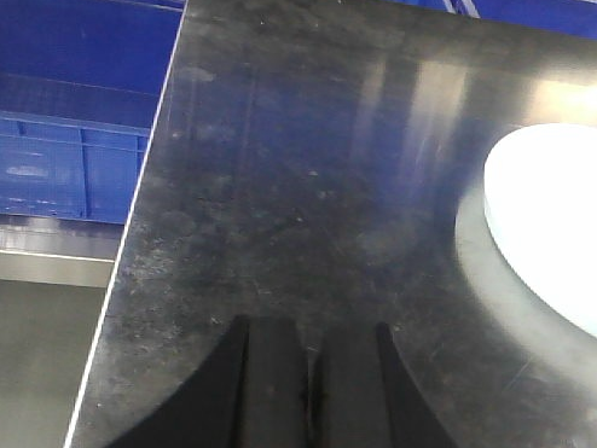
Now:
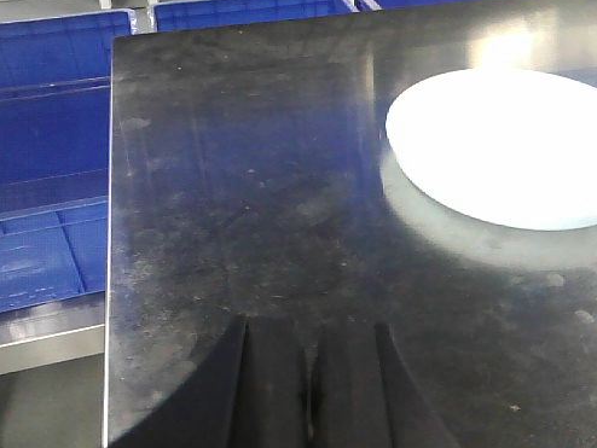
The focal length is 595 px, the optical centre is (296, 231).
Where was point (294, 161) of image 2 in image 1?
[365, 176]
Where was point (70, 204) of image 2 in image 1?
[98, 126]
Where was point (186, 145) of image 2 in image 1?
[247, 119]
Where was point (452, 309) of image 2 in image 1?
[515, 432]
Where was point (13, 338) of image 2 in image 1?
[0, 245]
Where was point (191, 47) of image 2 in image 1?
[280, 2]
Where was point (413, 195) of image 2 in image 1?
[494, 262]
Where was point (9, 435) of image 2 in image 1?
out of view
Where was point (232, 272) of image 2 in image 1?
[264, 298]
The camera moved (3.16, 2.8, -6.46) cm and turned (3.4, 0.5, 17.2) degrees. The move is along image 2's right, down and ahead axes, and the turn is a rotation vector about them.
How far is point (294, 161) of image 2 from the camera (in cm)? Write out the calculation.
In image 1: (365, 176)
Lens distortion: small
Corrected for the turn = (365, 176) rotated by (-3.4, -0.5, -17.2) degrees = (346, 194)
Shift in x = 346 − 294 = 52 px
Pixels from centre = 346 − 296 = 50 px
Depth = (focal length × move right − pixels from centre × move ahead) ÷ shift = (595 × 3.16 − 50 × (-6.46)) ÷ 52 = (1880.2 − (-323)) ÷ 52 = 2203.2 ÷ 52 = 42.4 cm
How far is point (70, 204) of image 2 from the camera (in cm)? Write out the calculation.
In image 1: (98, 126)
Lens distortion: small
Corrected for the turn = (98, 126) rotated by (-3.4, -0.5, -17.2) degrees = (76, 225)
Shift in y = 225 − 204 = 21 px
Pixels from centre = 225 − 231 = -6 px
Depth = (focal length × move down − pixels from centre × move ahead) ÷ shift = (595 × 2.8 − (-6) × (-6.46)) ÷ 21 = (1666 − 38.76) ÷ 21 = 1627.24 ÷ 21 = 77.5 cm
